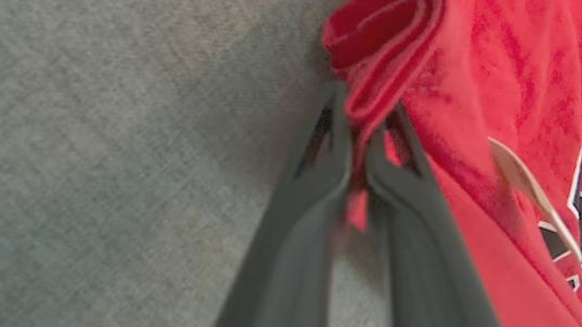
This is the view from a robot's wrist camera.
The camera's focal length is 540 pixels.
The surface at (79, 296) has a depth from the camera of 0.115 m.
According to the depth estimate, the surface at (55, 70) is 0.096 m from the camera.
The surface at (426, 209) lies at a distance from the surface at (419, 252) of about 0.007 m.
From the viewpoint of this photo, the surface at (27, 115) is 0.097 m away.
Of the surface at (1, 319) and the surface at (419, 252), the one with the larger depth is the surface at (1, 319).
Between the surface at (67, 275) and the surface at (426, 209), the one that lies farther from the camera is the surface at (67, 275).
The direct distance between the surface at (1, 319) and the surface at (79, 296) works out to 0.014 m.
